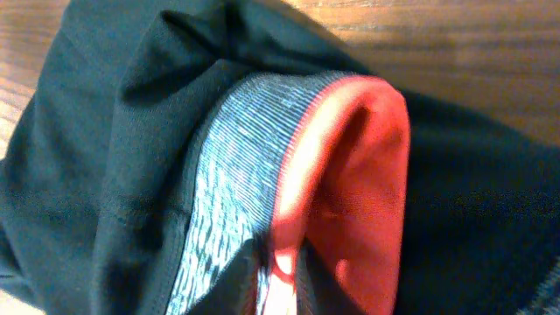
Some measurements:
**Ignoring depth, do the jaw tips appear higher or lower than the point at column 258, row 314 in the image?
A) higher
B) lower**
A

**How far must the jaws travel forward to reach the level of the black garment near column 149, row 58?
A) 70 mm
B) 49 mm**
B

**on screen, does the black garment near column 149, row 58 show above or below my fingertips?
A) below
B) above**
B

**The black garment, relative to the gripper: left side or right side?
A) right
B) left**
B

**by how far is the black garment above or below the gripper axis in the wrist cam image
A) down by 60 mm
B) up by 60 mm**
B

